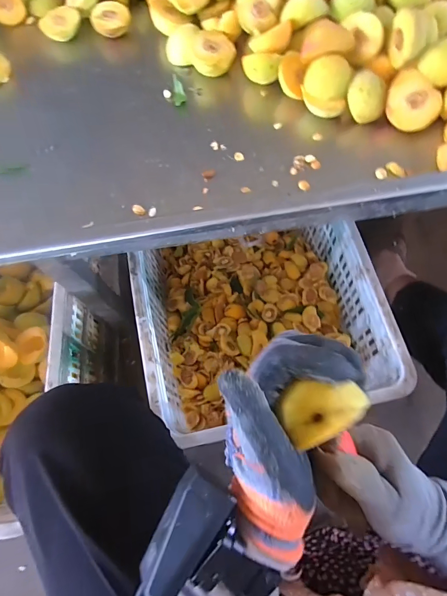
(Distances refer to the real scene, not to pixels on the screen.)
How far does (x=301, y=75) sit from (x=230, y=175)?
0.17 metres

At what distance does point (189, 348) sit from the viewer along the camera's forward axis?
65.9 cm

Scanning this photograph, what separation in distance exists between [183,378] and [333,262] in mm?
346

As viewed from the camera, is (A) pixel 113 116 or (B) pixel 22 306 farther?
(B) pixel 22 306

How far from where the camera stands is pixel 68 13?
55.9cm

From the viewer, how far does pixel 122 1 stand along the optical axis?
57.8 cm

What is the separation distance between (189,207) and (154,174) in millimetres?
77

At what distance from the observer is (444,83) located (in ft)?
1.43

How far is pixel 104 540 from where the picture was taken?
32.1cm

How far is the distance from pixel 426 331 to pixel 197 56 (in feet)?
1.70

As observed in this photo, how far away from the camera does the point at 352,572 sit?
1.006 ft

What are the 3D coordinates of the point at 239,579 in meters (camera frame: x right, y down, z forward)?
(0.010, 0.172, 0.217)

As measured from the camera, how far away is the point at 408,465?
0.26 meters

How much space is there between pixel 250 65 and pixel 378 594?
0.58 metres

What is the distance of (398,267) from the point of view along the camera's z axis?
28.20 inches

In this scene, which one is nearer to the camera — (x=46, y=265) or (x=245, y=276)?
(x=46, y=265)

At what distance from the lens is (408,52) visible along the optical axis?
42.9 centimetres

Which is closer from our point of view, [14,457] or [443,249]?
[14,457]

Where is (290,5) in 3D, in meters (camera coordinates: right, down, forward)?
(0.093, -0.408, 0.494)

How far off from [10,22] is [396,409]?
39.82 inches

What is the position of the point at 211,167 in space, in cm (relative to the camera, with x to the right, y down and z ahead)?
(-1.6, -17.3, 47.0)

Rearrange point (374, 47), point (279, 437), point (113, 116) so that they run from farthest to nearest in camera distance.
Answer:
1. point (113, 116)
2. point (374, 47)
3. point (279, 437)

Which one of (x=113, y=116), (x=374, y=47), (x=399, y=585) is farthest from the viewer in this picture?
(x=113, y=116)
